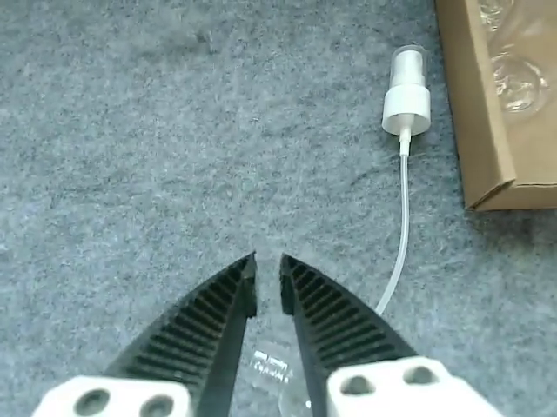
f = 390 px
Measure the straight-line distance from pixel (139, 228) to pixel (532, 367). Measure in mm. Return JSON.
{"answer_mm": 195}
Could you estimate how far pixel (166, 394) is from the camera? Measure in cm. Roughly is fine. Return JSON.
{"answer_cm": 7}
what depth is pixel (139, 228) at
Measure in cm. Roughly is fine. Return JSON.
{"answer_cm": 21}
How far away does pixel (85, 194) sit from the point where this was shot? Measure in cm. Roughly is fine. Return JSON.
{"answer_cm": 21}
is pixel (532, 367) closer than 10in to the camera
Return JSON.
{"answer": true}
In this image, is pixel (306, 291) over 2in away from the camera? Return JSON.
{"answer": true}
